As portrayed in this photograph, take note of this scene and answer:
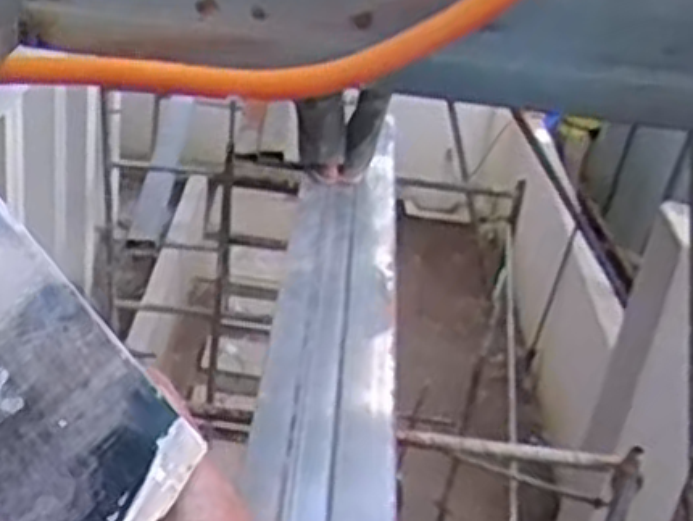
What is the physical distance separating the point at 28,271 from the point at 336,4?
53.7 centimetres

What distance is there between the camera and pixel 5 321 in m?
0.260

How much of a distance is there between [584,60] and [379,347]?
219.0 centimetres

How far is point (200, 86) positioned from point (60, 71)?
0.106m

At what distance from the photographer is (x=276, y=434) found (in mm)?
2686

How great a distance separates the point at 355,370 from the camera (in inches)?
114.19

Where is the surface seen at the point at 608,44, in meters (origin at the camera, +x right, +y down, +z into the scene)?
(0.184, -0.152, 0.796)

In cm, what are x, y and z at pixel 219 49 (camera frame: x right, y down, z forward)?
(-9.2, -15.2, 77.0)

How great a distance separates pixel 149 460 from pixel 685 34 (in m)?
0.632

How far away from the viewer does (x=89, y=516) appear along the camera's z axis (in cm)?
26.3

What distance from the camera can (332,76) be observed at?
780 mm

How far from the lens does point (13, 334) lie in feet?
0.854

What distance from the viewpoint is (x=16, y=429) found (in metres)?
0.258

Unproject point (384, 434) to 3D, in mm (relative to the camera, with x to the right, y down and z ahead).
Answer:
(97, 452, 2742)

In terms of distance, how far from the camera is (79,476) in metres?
0.263

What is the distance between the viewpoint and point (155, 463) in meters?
0.273
